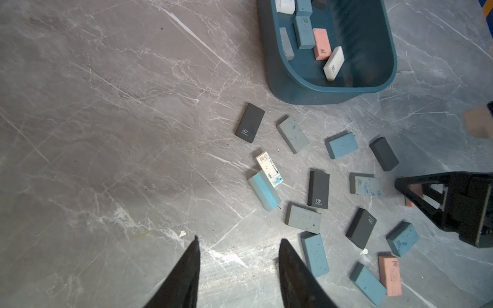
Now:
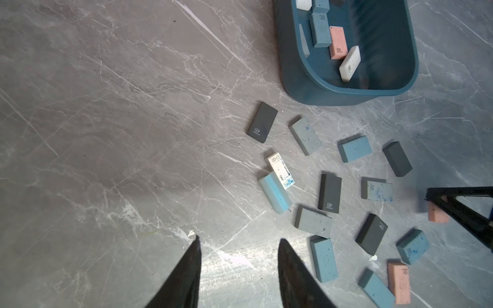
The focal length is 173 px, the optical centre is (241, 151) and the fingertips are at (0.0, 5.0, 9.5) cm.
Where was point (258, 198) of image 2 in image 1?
[248, 197]
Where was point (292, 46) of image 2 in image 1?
[274, 48]
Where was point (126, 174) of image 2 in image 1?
[117, 178]
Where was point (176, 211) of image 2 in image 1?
[167, 212]
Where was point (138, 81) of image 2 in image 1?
[127, 87]
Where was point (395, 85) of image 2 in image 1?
[376, 82]
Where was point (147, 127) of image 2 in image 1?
[137, 131]
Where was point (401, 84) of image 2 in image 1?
[382, 81]
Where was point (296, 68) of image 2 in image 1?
[279, 70]
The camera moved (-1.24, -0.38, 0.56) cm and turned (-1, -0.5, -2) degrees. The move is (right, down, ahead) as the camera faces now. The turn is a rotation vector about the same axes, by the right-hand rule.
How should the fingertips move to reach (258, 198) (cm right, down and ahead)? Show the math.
In image 1: (248, 197)
Lens distortion: small
With the camera's turn undone = (248, 197) rotated by (1, 0.5, 2) degrees = (248, 194)
Shift in x = 248 - 258 = -10 px
Pixels from centre = 248 - 241 = 7 px
Depth = (focal length * move right - pixels from centre * move ahead) / shift = (173 * (-1.24) - 7 * 0.56) / (-10) = (-214.52 - 3.92) / (-10) = -218.44 / (-10) = 21.8 cm
Right of the camera ≈ 2.2 cm
Down from the camera ≈ 5.7 cm
From the fingertips = (right, down, depth) - fingertips = (2.2, 5.7, 21.8) - (0.0, 5.0, 9.5) = (2.2, 0.7, 12.3) cm
Between the fingers? no
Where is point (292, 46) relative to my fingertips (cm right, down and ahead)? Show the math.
In image 1: (274, 48)
Lens distortion: small, but non-square pixels can throw off triangulation
Depth by eye ≈ 18.9 cm
Right of the camera ≈ 5.7 cm
Down from the camera ≈ -10.7 cm
From the fingertips = (right, down, depth) - fingertips = (5.7, -10.7, 18.9) - (0.0, 5.0, 9.5) = (5.7, -15.7, 9.4) cm
Between the fingers? no
